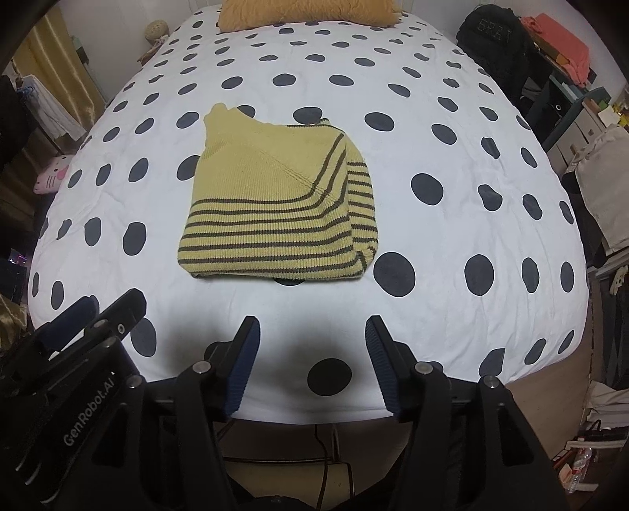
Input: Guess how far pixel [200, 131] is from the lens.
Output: 42.1 cm.
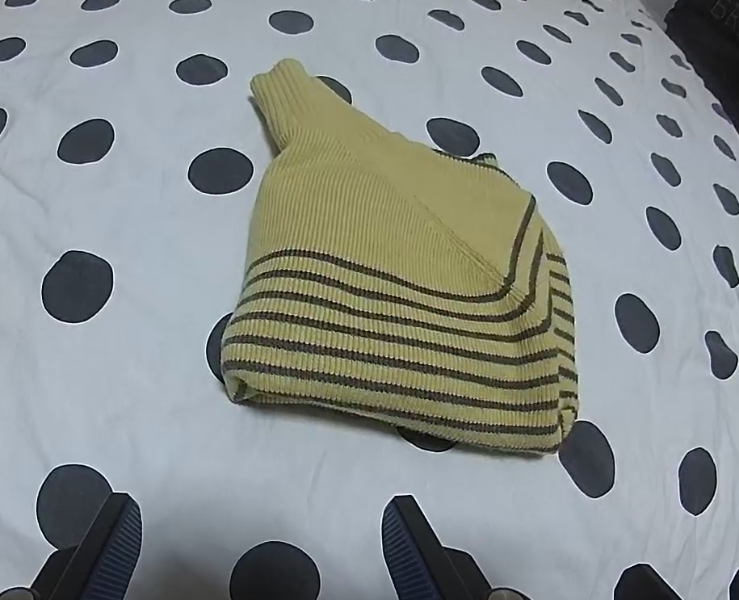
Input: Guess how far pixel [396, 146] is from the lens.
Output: 43.4 cm.
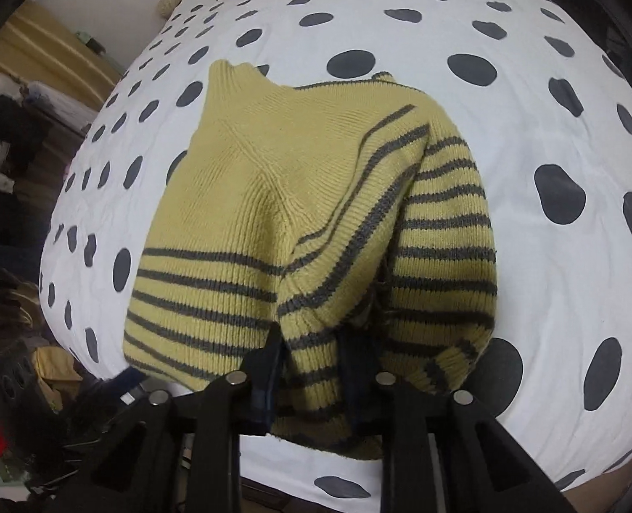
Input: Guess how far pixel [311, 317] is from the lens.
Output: 10.7 cm.
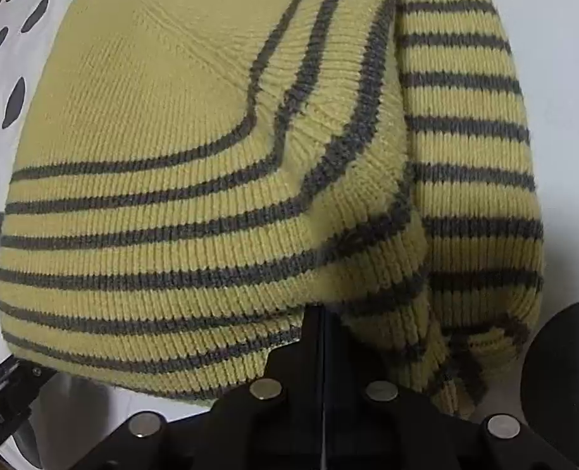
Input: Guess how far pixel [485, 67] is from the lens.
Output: 10.3 cm.
